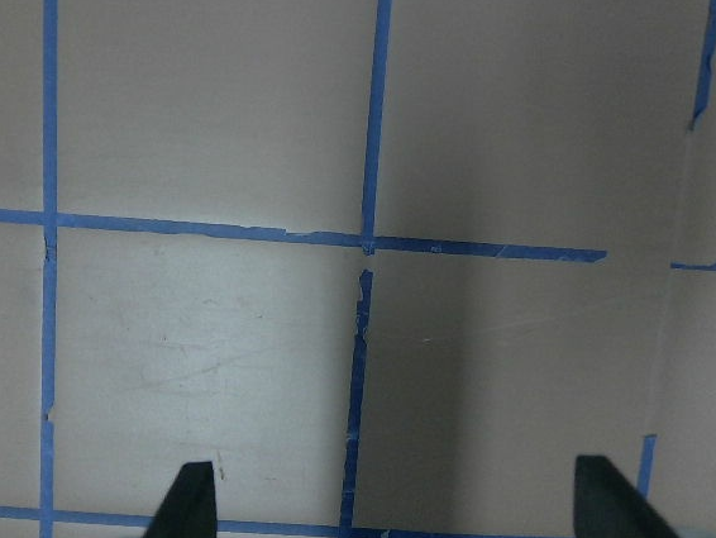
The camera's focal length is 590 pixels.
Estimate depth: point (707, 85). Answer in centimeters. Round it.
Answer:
Approx. 45 cm.
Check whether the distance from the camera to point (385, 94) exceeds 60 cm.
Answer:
No.
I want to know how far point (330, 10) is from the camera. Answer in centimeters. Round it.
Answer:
Approx. 43 cm.
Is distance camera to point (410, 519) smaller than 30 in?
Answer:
Yes.
